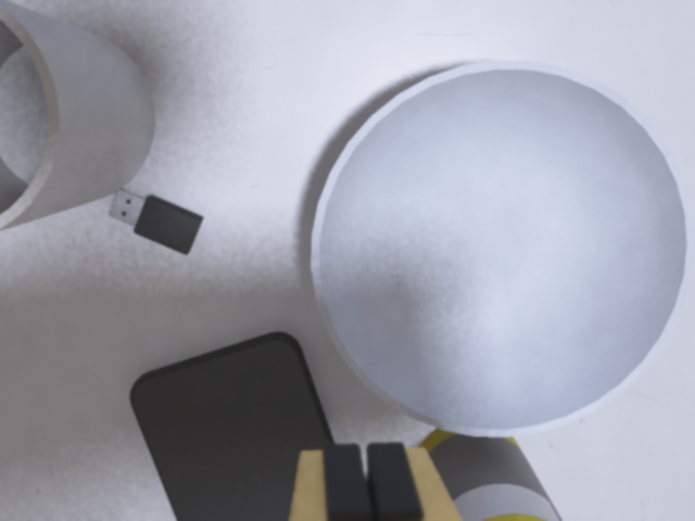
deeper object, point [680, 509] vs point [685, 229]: point [680, 509]
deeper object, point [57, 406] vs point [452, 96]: point [57, 406]
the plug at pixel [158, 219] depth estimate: 30.2 cm
